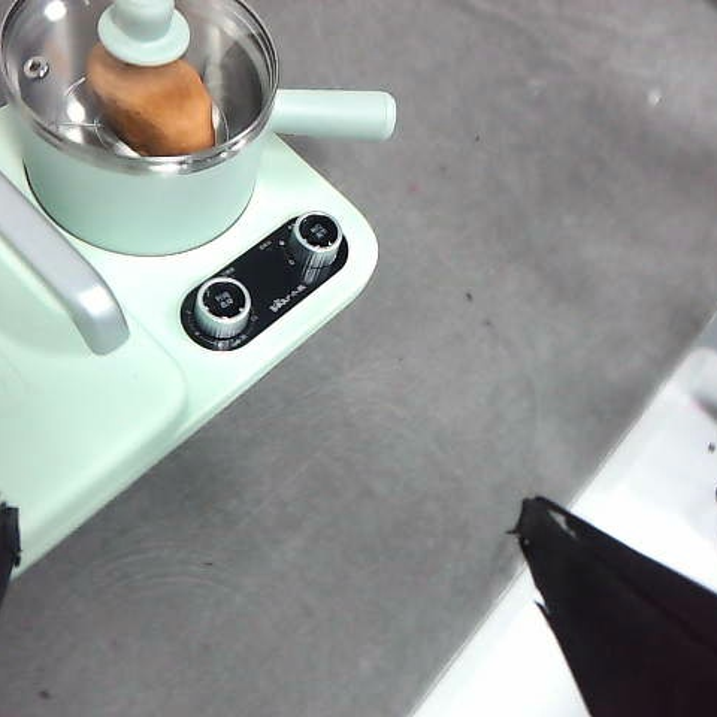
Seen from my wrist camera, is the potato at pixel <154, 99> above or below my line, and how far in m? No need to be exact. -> Approximately 0.07 m up.
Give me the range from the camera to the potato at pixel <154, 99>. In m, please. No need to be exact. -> The camera is 0.39 m from the potato at pixel <154, 99>.
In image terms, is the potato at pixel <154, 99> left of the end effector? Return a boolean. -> True
